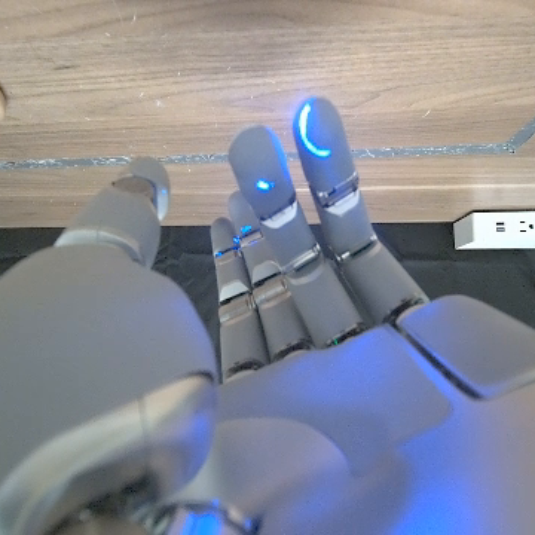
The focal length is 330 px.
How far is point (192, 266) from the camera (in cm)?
59.5
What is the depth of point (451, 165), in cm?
35.6
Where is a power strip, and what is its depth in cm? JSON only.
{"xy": [489, 229], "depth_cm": 50.5}
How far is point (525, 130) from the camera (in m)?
0.287
